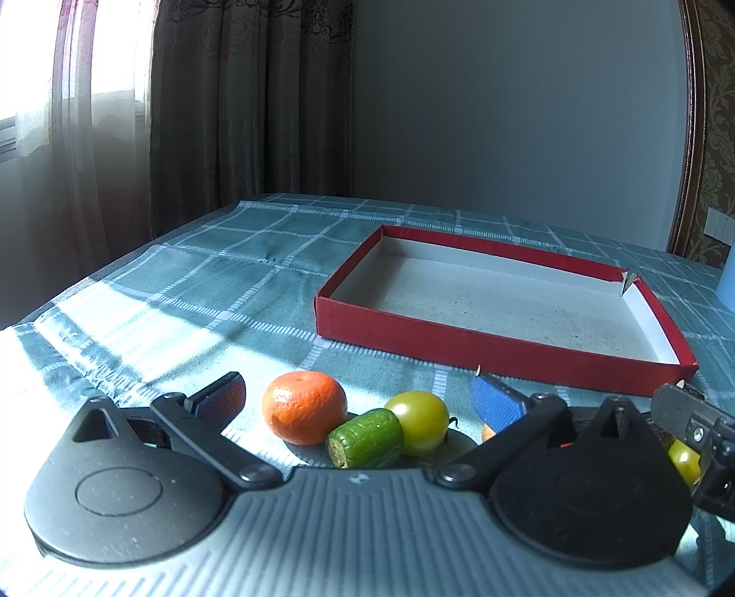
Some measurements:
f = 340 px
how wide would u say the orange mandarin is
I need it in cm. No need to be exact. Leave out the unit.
4
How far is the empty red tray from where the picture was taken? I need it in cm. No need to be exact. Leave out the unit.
21
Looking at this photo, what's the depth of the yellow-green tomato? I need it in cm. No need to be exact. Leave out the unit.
15
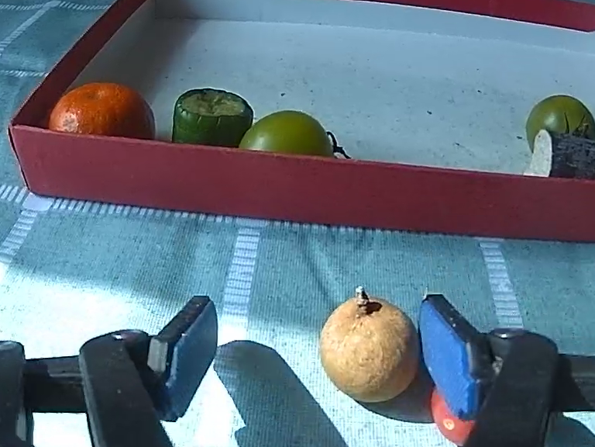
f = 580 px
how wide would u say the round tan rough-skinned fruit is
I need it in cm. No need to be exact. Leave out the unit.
3
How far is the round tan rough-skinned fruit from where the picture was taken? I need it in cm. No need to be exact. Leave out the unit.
15
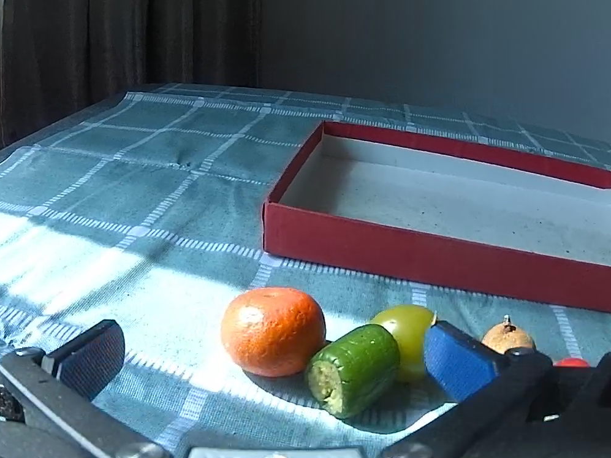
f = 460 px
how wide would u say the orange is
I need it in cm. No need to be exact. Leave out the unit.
4
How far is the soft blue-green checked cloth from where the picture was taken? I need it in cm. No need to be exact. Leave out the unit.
34
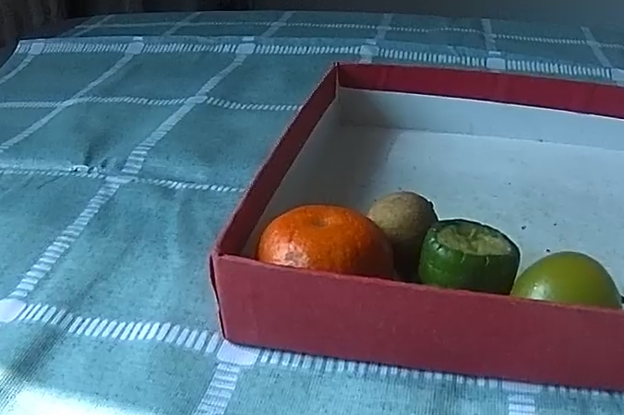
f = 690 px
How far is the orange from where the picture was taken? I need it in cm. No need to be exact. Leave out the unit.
21
